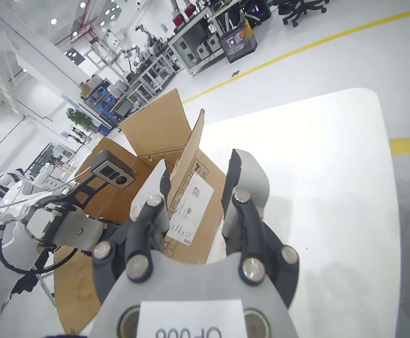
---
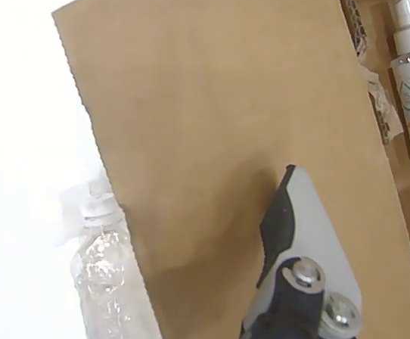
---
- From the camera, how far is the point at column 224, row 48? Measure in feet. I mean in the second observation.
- 0.4 ft
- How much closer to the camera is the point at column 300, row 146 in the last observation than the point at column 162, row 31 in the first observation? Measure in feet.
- 16.7 ft
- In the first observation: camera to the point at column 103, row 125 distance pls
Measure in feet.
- 19.9 ft
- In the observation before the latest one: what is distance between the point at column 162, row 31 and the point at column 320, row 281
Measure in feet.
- 23.6 ft
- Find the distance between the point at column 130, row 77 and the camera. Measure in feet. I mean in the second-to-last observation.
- 16.9 ft
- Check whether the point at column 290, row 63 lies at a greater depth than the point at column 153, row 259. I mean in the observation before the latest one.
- yes
